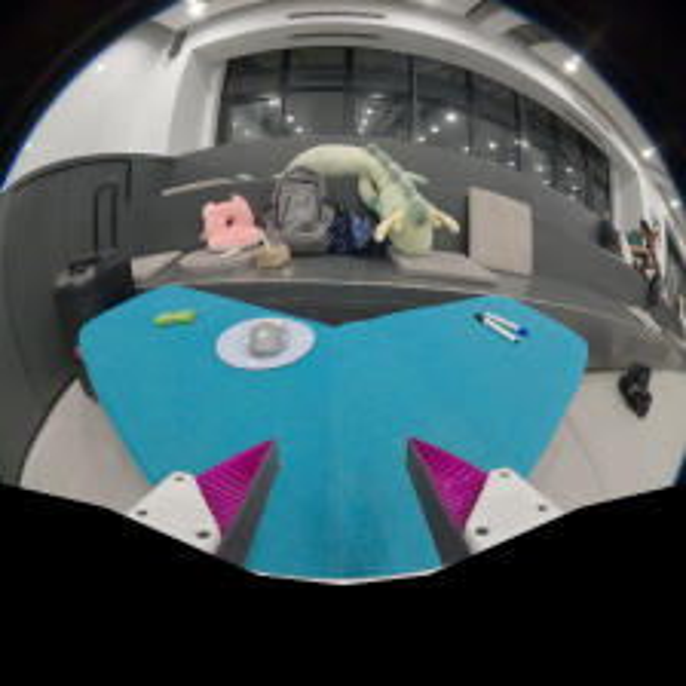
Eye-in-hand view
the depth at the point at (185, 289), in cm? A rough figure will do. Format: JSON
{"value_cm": 80}
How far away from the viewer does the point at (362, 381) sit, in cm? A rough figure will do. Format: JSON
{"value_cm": 42}
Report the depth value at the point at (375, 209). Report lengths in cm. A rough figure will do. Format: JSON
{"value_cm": 118}
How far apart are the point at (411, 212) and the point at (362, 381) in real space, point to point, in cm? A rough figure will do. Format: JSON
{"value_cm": 86}
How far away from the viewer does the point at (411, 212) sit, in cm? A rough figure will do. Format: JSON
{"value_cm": 99}
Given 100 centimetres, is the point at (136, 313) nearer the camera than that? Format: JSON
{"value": true}
